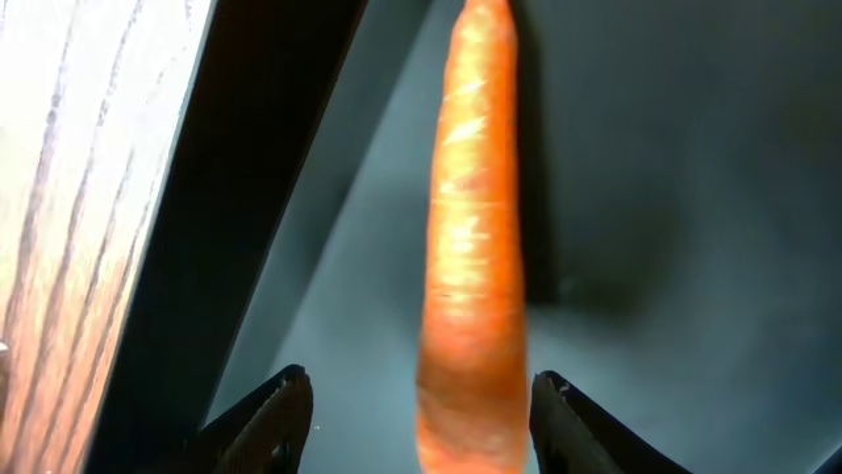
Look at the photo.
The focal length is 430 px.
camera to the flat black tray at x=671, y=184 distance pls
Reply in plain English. Roughly 104 millimeters from the viewpoint.
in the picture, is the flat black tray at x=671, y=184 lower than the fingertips No.
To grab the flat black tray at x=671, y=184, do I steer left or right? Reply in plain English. Confirmed: right.
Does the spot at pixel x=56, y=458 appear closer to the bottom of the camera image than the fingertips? Yes.
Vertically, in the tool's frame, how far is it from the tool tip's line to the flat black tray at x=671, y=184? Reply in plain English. 38 millimeters up.
